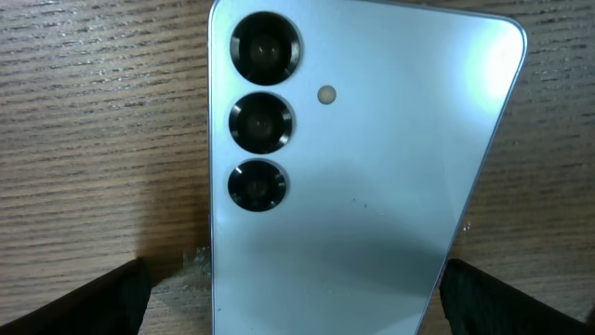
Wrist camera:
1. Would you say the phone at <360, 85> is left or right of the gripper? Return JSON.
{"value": "right"}
